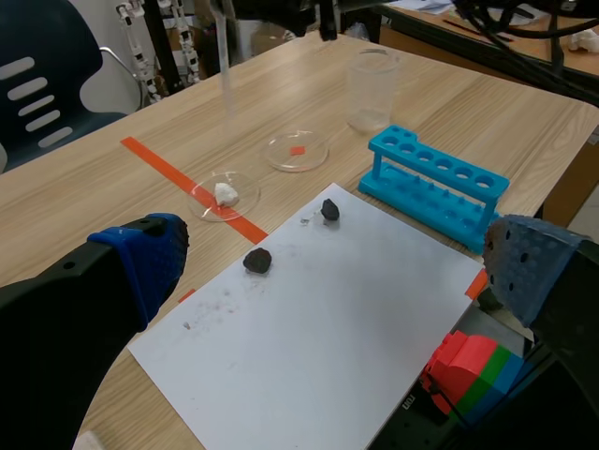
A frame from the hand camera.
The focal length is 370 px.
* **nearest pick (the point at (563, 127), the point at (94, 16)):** The point at (563, 127).
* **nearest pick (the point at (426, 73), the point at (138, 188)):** The point at (138, 188).
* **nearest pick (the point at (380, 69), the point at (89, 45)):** The point at (380, 69).
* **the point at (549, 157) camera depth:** 50.1 cm.
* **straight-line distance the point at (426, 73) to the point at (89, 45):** 94.6 cm.
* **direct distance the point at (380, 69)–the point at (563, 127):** 29.1 cm.
